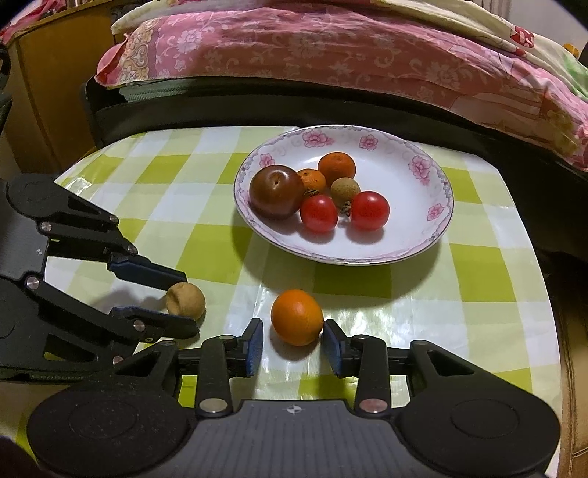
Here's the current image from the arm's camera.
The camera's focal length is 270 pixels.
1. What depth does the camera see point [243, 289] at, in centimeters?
about 19.2 centimeters
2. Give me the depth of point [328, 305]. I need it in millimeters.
about 181 millimeters
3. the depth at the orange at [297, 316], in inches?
about 5.5 inches
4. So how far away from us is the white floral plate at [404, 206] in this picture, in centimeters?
about 22.0 centimeters
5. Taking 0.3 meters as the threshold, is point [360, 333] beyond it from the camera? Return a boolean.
false
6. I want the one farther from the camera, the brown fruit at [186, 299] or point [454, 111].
point [454, 111]
